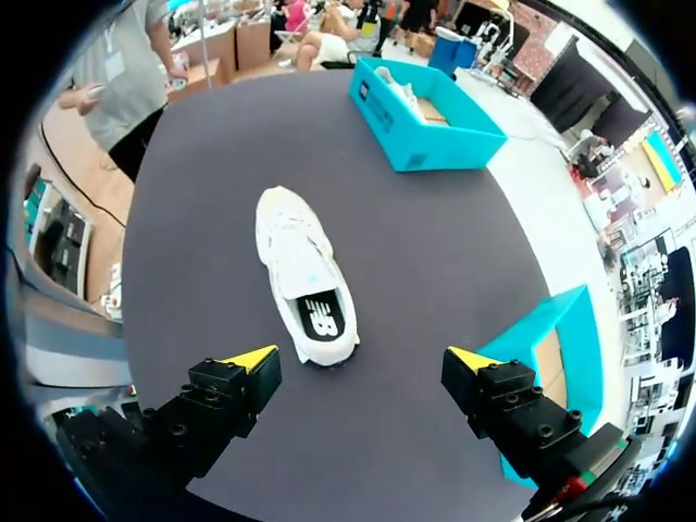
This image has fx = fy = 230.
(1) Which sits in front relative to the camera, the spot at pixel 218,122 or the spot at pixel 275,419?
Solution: spot at pixel 275,419
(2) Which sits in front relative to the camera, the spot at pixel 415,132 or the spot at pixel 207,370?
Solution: spot at pixel 207,370
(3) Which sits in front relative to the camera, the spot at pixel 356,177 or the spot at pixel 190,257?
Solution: spot at pixel 190,257
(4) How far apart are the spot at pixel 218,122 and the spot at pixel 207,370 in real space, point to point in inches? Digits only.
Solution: 26.2
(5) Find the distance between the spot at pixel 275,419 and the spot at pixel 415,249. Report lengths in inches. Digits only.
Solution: 14.9
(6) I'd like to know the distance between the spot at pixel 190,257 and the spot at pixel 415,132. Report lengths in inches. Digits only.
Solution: 18.6
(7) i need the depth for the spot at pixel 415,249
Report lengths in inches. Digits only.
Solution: 16.5
